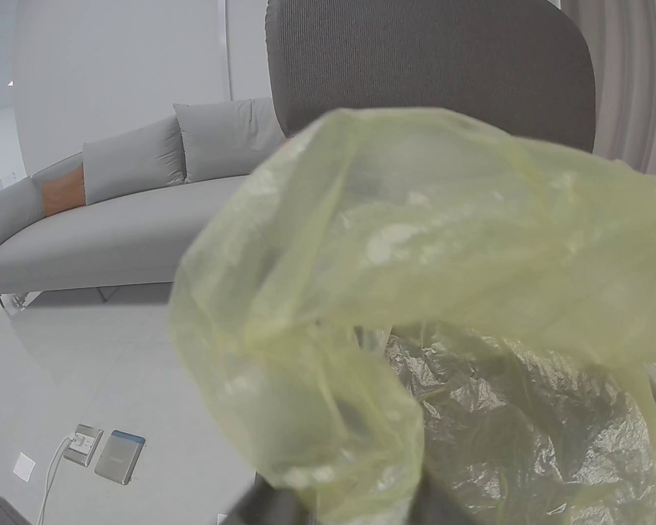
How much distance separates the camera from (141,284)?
1.147m

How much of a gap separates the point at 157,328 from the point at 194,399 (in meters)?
0.408

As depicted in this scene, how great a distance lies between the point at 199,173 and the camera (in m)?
1.172

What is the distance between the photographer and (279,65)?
0.681ft

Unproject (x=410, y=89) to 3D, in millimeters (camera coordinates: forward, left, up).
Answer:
(206, -73, 161)

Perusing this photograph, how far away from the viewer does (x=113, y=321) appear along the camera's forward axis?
899 mm

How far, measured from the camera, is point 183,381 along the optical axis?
25.63 inches

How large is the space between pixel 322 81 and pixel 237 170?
1081 mm

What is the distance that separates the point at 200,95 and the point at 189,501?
69.71 inches

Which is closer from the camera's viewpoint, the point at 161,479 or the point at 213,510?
the point at 213,510

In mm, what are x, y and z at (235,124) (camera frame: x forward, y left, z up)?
(1081, 423, 638)

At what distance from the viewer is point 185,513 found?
0.335 metres

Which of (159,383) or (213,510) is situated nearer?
(213,510)

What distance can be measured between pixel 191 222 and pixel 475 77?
0.841m

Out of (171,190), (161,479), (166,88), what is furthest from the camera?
(166,88)

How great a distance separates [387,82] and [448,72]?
6.1cm

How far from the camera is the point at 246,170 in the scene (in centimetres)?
115.4

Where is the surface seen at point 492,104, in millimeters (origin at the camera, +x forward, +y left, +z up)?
(204, -157, 161)

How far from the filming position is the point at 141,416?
0.537m

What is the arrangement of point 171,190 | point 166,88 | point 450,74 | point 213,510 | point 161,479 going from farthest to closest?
point 166,88 → point 171,190 → point 161,479 → point 213,510 → point 450,74

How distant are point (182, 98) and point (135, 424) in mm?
1611

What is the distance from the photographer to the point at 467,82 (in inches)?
7.82

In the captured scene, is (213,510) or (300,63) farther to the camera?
(213,510)
